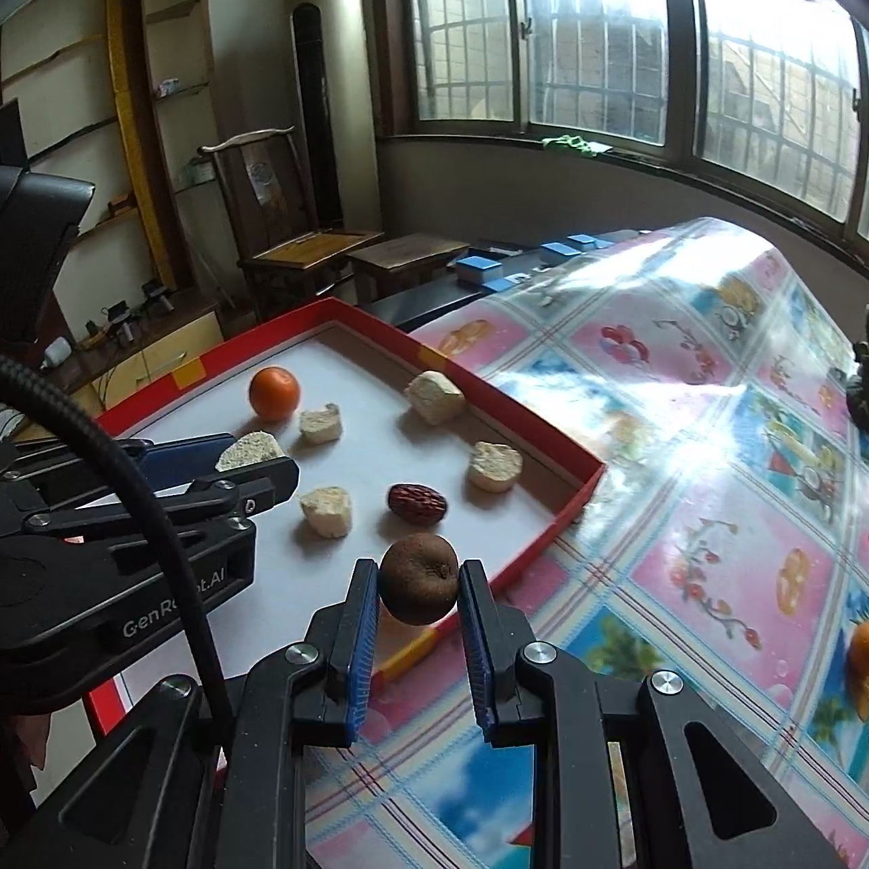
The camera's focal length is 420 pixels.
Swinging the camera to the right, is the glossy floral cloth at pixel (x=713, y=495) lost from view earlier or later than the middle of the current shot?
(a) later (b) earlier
a
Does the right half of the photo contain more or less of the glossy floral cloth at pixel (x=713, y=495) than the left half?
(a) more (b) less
a
